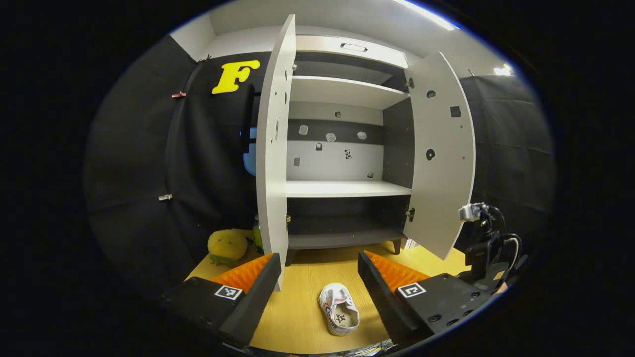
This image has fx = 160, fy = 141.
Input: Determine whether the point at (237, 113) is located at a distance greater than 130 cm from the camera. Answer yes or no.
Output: no
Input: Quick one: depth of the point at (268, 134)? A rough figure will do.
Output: 22 cm
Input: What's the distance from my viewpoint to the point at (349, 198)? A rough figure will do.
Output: 74 cm
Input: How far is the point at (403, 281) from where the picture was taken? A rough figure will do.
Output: 8 cm
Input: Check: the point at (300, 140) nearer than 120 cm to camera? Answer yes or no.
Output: yes
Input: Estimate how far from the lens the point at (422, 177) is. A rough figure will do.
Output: 45 cm
